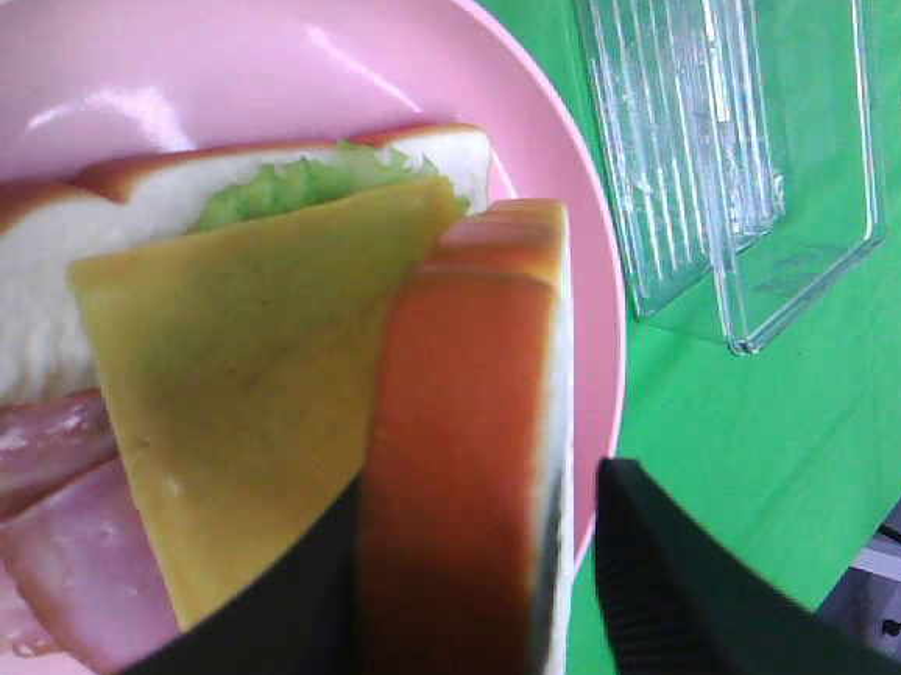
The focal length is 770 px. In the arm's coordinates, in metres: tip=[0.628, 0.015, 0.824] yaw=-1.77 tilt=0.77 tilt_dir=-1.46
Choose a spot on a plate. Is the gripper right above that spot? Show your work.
Plate: at (181, 60)
Spot straight below the gripper: (308, 432)
Offset right in the picture ≈ -0.012 m
Offset up in the picture ≈ 0.077 m
Picture right, in the arm's axes = (cos(yaw), sin(yaw)) = (cos(-1.77), sin(-1.77)) = (-0.198, -0.980)
Picture up, in the arm's axes = (-sin(yaw), cos(yaw)) = (0.980, -0.198)
Move = offset right · picture right + offset up · picture up = -0.012 · (-0.198, -0.980) + 0.077 · (0.980, -0.198) = (0.078, -0.003) m
Target = tip + move = (0.628, 0.015) + (0.078, -0.003) = (0.706, 0.012) m
Length of the move = √(0.078² + (-0.003)²) = 0.078 m
Lined up (within 0.02 m)? 0.078 ≥ 0.02, so no
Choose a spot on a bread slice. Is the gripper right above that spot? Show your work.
Bread slice: at (465, 480)
Spot straight below the gripper: (308, 432)
Offset right in the picture ≈ -0.033 m (measured in the arm's xy plane; from this camera angle, the point appears right of the landing spot)
Offset up in the picture ≈ 0.023 m (measured in the arm's xy plane; from this camera angle, the point appears below the landing spot)
Picture right, in the arm's axes = (cos(yaw), sin(yaw)) = (cos(-1.77), sin(-1.77)) = (-0.198, -0.980)
Picture up, in the arm's axes = (-sin(yaw), cos(yaw)) = (0.980, -0.198)
Move = offset right · picture right + offset up · picture up = -0.033 · (-0.198, -0.980) + 0.023 · (0.980, -0.198) = (0.029, 0.028) m
Target = tip + move = (0.628, 0.015) + (0.029, 0.028) = (0.657, 0.043) m
Length of the move = √(0.029² + 0.028²) = 0.040 m
Lined up (within 0.02 m)? 0.040 ≥ 0.02, so no
